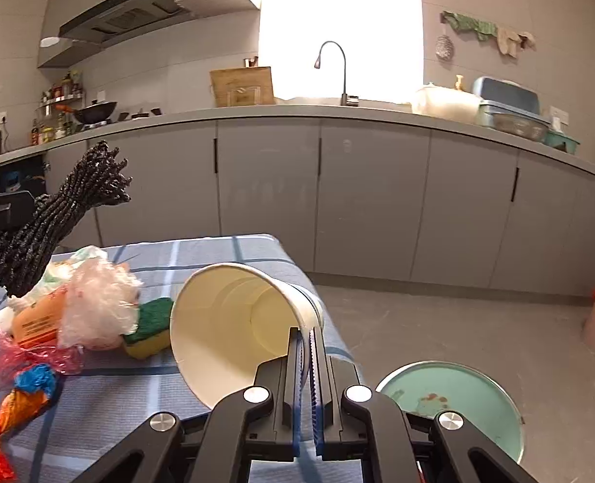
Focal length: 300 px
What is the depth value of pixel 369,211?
1164 millimetres
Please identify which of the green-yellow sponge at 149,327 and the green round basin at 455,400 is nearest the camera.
the green-yellow sponge
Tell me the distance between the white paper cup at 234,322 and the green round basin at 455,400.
401 millimetres
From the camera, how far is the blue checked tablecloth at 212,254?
469 millimetres
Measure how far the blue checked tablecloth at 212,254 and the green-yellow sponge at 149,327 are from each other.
228 millimetres
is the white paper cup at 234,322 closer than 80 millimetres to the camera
no
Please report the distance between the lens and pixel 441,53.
1288 millimetres
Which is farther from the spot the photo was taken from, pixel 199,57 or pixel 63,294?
pixel 199,57
